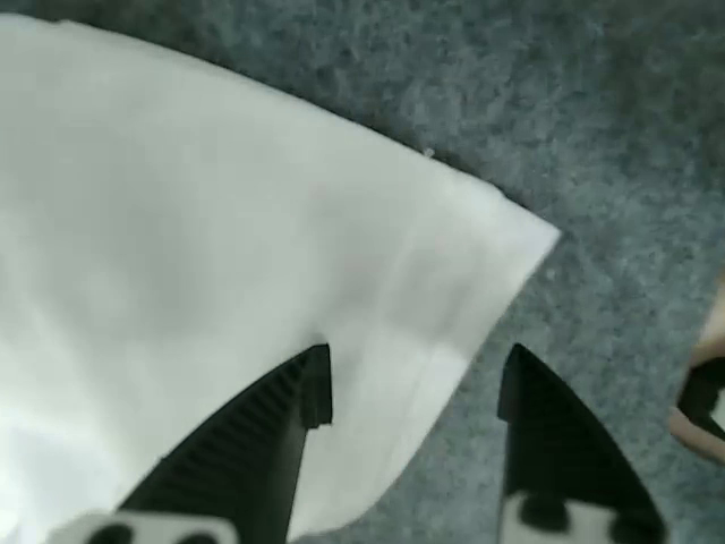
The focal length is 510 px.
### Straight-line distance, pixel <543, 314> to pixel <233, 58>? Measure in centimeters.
~9cm.

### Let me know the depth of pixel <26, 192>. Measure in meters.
~0.11m.

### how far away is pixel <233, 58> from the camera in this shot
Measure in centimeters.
~10cm.

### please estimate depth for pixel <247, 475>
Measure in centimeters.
~9cm.

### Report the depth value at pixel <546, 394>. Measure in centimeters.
~10cm.

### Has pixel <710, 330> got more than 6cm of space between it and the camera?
Yep.

